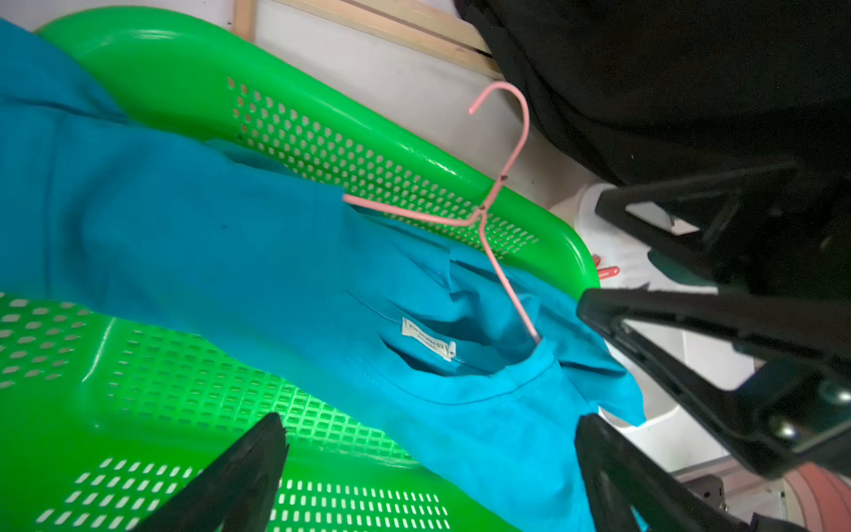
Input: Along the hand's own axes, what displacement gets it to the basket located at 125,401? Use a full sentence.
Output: The fingertips will meet the basket located at 125,401 after a gripper-frame move of 7.9 in left, 3.1 in down and 3.0 in forward.
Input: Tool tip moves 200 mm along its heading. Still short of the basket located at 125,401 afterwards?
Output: no
